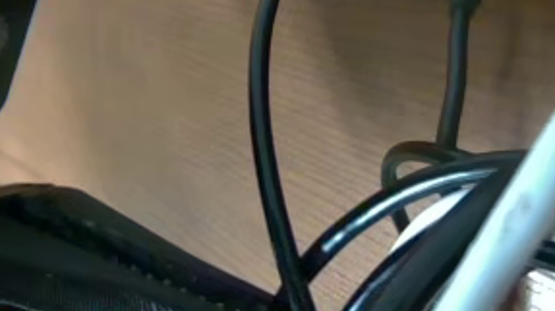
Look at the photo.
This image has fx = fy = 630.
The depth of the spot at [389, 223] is 225 mm.
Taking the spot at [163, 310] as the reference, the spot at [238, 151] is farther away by 175 mm.
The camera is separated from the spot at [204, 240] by 328 mm.
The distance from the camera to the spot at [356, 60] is 223 mm.
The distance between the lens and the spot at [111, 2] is 356 mm.
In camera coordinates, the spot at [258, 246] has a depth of 291 mm.
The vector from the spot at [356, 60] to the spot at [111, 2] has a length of 186 mm.
